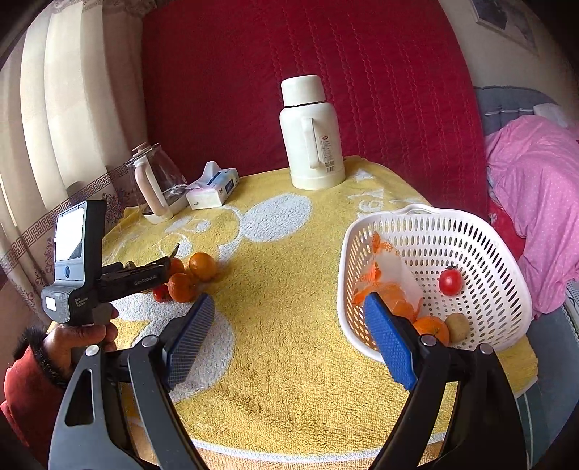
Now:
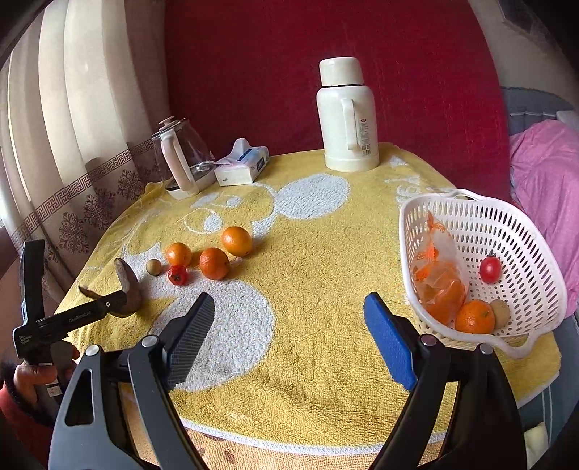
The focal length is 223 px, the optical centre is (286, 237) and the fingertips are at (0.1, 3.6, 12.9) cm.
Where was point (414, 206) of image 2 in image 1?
[363, 226]
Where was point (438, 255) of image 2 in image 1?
[380, 276]
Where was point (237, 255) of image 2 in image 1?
[203, 279]
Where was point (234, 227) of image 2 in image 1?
[201, 252]
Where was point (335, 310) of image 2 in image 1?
[289, 329]
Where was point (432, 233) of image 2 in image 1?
[377, 254]
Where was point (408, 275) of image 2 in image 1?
[341, 300]
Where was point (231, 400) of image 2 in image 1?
[196, 411]
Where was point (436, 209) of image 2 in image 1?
[388, 226]
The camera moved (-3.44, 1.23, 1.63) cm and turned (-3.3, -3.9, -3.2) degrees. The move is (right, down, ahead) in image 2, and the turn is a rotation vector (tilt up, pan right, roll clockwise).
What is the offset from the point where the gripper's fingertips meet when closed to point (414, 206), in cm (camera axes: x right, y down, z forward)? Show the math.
Same point in image 1: (363, 226)
Lens distortion: too large to triangulate
Estimated depth ≈ 19.5 cm
Right of the camera ≈ 12.7 cm
Down from the camera ≈ -3.1 cm
Offset = (right, down, depth) − fingertips = (12.7, -3.1, 19.5) − (0.1, 3.6, 12.9) = (12.6, -6.7, 6.6) cm
If I closed now, would that point be between the fingertips? no
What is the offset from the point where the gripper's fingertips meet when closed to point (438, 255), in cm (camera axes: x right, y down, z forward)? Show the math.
Same point in image 1: (380, 276)
Lens distortion: too large to triangulate
Estimated depth ≈ 14.4 cm
Right of the camera ≈ 11.9 cm
Down from the camera ≈ 1.4 cm
Offset = (right, down, depth) − fingertips = (11.9, 1.4, 14.4) − (0.1, 3.6, 12.9) = (11.8, -2.2, 1.5) cm
If I closed now, would that point be between the fingertips? no
